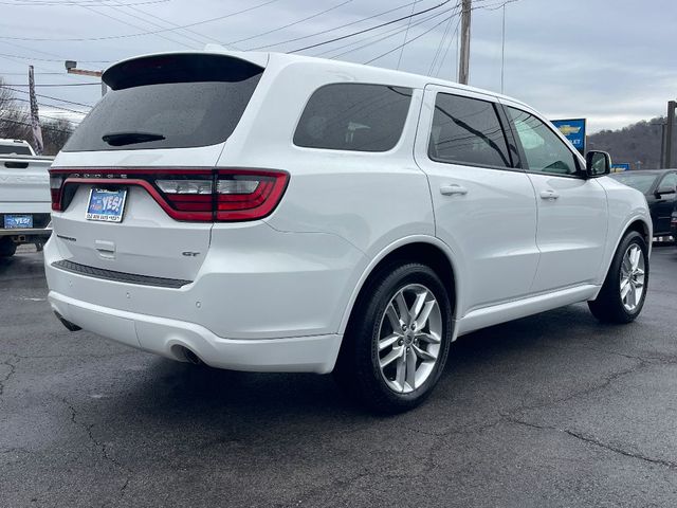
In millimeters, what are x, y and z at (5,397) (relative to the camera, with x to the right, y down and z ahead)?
(-1940, 836, 3982)

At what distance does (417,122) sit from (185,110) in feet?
4.28

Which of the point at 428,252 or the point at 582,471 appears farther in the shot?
the point at 428,252

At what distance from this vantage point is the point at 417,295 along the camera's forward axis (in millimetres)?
3758

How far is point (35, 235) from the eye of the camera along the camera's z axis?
29.6 feet

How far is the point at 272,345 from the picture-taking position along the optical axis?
3.09 metres

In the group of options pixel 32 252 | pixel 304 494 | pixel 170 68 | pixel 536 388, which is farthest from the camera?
pixel 32 252

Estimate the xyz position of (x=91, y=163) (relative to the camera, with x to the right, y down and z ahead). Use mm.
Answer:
(-1255, -459, 3469)

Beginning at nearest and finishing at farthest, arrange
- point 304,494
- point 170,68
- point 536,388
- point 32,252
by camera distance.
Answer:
point 304,494 → point 170,68 → point 536,388 → point 32,252

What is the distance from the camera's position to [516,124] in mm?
4742

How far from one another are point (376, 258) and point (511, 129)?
6.08ft

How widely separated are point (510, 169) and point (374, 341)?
1708 mm

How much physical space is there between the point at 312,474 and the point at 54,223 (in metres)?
2.07

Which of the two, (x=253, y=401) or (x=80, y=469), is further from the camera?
(x=253, y=401)

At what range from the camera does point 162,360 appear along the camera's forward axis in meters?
4.74

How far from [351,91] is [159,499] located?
84.7 inches

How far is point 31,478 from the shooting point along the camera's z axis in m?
2.93

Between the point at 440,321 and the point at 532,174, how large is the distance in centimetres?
142

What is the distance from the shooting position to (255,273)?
2.97m

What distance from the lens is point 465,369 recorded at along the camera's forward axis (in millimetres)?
4559

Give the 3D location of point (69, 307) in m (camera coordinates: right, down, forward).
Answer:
(-1.42, 0.28, 3.59)

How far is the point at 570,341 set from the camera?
5.41 m
